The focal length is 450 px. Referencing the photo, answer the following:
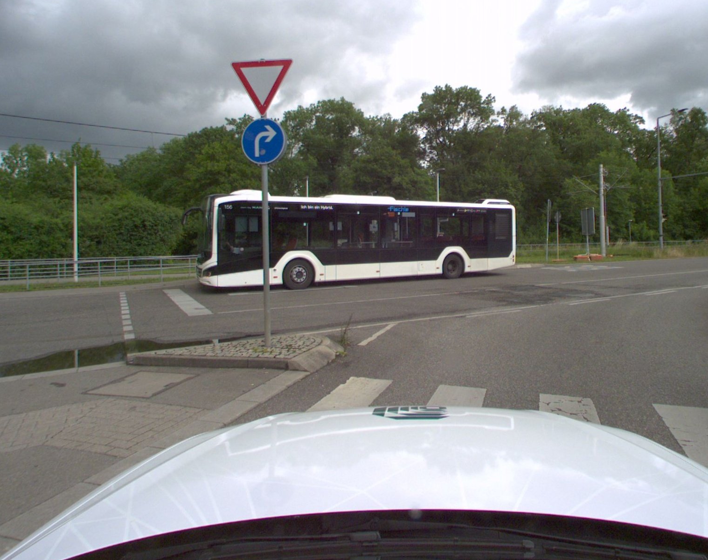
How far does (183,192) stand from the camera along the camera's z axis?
58.5m

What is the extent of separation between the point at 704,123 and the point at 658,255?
207 ft

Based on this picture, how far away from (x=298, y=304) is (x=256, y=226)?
12.5 ft

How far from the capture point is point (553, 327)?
7.38 meters

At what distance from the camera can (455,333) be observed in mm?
7240

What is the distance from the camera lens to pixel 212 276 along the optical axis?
1343 centimetres

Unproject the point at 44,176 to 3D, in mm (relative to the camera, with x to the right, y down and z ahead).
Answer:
(-30220, -10388, 47887)

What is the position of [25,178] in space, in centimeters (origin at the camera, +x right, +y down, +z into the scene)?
(-3310, -1050, 4967)

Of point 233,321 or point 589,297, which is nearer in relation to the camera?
point 233,321

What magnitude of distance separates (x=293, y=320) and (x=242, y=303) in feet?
9.77

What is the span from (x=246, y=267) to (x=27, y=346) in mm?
6679

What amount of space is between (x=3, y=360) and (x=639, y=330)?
9.29 m

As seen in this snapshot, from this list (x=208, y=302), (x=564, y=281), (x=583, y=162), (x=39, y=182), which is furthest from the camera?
(x=583, y=162)

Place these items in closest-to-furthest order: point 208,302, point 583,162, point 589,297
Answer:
1. point 589,297
2. point 208,302
3. point 583,162

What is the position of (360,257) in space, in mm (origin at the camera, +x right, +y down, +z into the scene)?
(312, -760, 15235)

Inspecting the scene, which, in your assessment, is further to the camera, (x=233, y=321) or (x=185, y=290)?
(x=185, y=290)

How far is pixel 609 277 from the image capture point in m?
16.1

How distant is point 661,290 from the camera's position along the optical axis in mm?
11811

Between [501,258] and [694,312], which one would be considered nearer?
[694,312]

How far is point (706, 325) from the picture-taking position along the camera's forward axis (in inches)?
283

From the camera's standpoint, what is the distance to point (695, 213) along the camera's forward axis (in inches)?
2352

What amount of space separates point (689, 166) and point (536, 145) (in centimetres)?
3615

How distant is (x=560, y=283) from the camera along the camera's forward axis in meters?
14.3
